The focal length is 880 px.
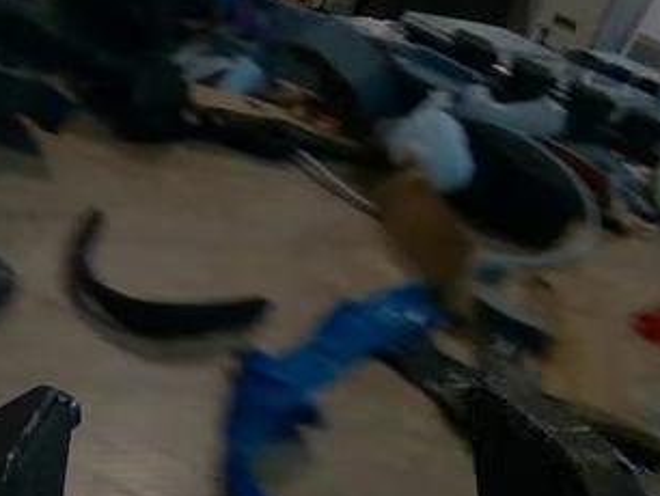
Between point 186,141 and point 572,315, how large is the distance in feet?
0.753

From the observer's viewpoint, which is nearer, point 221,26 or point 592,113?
point 221,26

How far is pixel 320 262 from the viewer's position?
416 millimetres

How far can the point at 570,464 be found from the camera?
0.087 metres

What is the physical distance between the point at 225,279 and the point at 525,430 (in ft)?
0.920

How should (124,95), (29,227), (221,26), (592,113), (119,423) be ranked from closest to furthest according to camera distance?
(119,423) < (29,227) < (124,95) < (221,26) < (592,113)

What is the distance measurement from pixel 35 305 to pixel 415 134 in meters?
0.258

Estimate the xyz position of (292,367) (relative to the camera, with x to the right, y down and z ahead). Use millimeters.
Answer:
(-13, 42, 311)

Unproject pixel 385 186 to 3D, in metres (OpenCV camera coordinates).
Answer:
(0.029, -0.034, 0.504)

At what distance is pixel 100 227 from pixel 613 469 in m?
0.309

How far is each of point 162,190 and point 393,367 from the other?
0.519ft

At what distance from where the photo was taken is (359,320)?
35.5 cm

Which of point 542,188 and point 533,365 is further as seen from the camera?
point 542,188

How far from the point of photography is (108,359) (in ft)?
0.939

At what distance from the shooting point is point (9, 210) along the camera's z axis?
14.01 inches

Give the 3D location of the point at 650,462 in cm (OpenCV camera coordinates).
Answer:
(12.2, 8.3, 35.5)

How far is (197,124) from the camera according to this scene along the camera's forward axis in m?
0.502

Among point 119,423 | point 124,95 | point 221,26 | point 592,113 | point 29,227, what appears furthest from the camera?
point 592,113

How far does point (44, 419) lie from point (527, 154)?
436 mm

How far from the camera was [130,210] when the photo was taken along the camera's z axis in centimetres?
40.0

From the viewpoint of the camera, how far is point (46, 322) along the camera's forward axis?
0.293 metres

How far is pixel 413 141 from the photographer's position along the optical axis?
0.494m

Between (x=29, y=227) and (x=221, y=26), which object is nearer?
(x=29, y=227)
